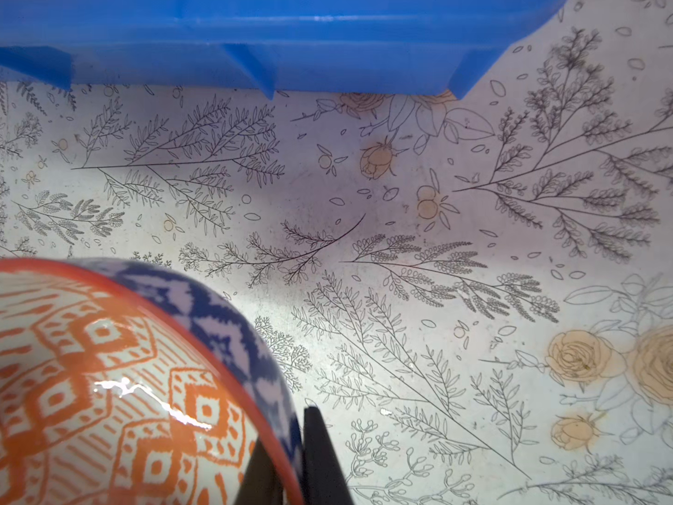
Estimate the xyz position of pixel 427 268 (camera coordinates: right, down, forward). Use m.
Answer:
(0.050, 0.009, 0.187)

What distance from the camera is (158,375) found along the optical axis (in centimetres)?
11.6

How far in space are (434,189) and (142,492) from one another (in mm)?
190

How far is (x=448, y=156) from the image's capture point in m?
0.179

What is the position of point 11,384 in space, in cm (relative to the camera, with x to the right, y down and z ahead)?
(-10.9, 4.2, 9.1)

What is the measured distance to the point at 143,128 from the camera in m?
0.201

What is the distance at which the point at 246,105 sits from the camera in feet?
0.624

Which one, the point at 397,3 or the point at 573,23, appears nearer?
the point at 397,3

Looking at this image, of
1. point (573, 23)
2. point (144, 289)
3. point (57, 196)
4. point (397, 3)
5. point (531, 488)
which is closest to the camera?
point (144, 289)

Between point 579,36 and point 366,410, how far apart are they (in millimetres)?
216

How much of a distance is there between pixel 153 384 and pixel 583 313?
0.210m

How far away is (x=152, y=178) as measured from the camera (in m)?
0.204

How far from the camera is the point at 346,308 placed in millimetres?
196

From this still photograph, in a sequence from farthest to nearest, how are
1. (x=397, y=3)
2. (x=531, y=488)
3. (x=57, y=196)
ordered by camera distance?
(x=57, y=196)
(x=531, y=488)
(x=397, y=3)

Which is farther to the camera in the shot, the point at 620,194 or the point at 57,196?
the point at 57,196

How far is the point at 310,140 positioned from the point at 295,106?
0.84 inches

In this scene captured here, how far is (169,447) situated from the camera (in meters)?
0.120

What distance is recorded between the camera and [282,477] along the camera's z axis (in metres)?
0.063

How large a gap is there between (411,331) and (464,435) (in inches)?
2.49

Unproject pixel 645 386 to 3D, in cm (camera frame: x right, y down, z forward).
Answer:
(15.2, 6.3, 18.0)

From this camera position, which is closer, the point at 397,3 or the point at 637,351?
the point at 397,3

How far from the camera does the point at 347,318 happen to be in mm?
197

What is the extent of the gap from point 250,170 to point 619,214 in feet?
0.643
